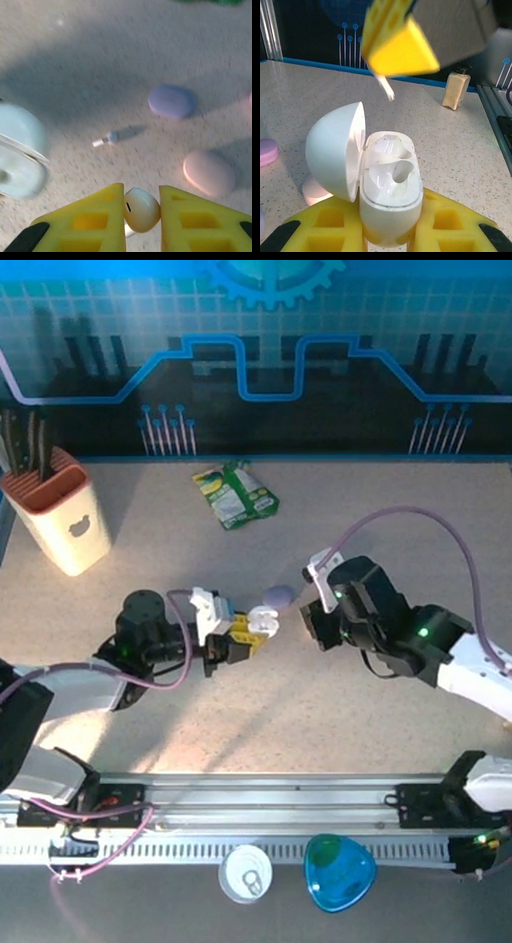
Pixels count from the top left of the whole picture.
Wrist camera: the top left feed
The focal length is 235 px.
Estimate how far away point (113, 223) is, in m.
0.063
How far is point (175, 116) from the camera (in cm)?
29.4
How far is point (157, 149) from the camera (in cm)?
30.0
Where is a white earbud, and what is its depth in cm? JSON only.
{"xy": [142, 211], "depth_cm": 8.6}
